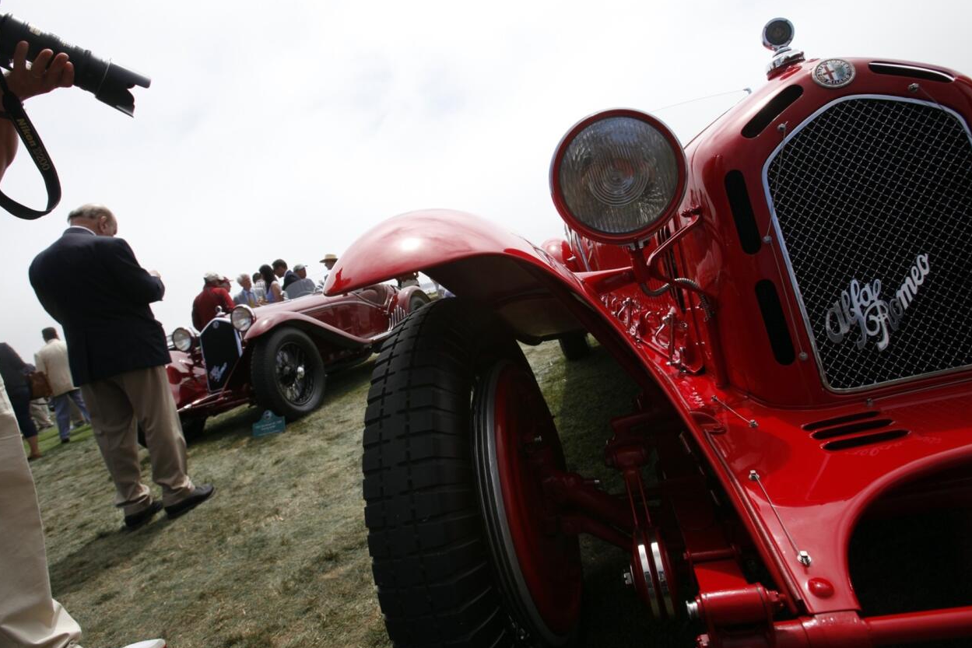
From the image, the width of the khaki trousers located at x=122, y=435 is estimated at 41 cm.
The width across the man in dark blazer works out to 46 cm.
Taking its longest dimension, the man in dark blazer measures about 153 cm.
